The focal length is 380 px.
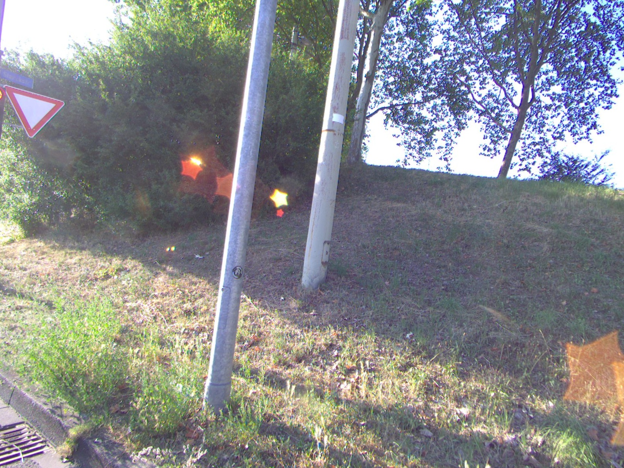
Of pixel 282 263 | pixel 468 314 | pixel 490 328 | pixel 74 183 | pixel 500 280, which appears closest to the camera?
pixel 490 328

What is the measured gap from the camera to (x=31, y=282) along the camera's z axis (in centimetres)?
676

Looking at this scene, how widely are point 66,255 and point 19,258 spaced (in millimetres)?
823

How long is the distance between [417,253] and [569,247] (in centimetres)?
286

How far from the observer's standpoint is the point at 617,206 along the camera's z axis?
330 inches

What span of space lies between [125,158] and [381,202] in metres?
6.44

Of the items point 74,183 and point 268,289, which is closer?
point 268,289

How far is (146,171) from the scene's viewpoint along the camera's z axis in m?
8.94

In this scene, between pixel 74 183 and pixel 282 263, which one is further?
pixel 74 183

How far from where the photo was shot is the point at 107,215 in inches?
332

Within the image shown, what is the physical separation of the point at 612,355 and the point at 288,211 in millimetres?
7566

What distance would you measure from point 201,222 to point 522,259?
699 cm

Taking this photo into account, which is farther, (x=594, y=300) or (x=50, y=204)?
(x=50, y=204)

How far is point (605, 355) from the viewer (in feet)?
12.3

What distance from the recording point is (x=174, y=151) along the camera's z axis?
9106 millimetres

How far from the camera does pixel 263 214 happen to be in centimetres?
944

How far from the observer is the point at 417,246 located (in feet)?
23.8

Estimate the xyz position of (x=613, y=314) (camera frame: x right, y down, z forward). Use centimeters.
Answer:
(379, 98, 459)

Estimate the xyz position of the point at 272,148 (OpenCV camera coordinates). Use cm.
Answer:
(-99, -208, 987)

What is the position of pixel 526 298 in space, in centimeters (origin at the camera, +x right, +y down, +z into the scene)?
(301, 86, 519)

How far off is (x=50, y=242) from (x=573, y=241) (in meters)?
11.5

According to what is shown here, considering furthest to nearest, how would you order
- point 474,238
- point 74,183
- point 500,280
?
point 74,183, point 474,238, point 500,280

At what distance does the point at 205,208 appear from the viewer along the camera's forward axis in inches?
359
